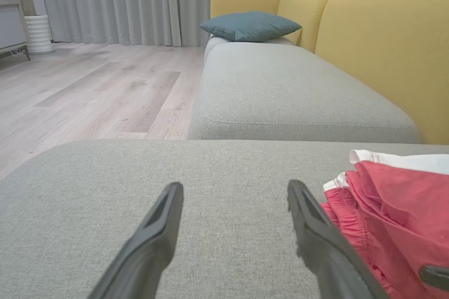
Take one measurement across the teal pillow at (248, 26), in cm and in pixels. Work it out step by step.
True span: about 65.1 cm
Endpoints: (199, 26), (301, 26)
Apparent span = 301 - 199 = 102 px
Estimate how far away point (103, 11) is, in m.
3.208
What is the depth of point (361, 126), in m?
0.599
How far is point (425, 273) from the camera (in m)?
0.154
